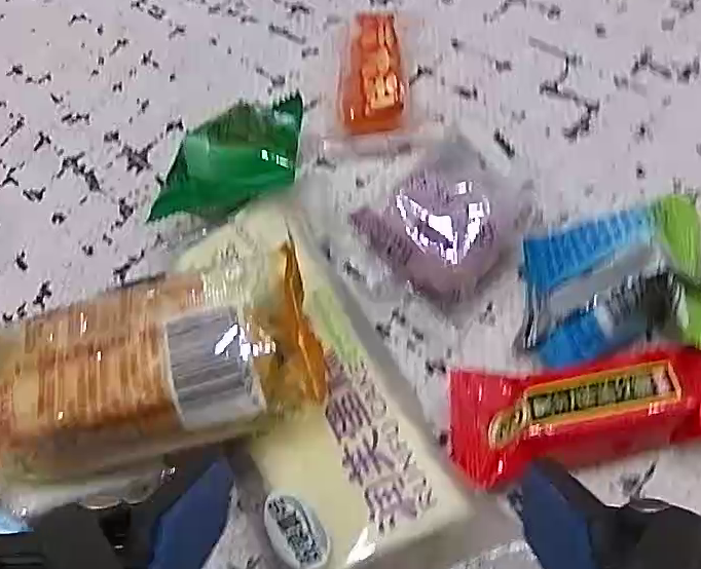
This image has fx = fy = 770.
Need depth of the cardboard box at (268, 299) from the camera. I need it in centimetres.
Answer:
Not in this picture
Any blue packet in view? (yes/no)
Answer:
Yes
Find a cracker packet and give the pixel.
Answer:
(136, 388)
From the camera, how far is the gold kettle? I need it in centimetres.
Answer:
No gold kettle in this image
which of the spot at (221, 342) and the spot at (563, 258) does the camera see from farther away
Answer:
The spot at (563, 258)
How far is the spot at (195, 48) from where the picture was taken? I need it in centimetres.
Answer:
31.5cm
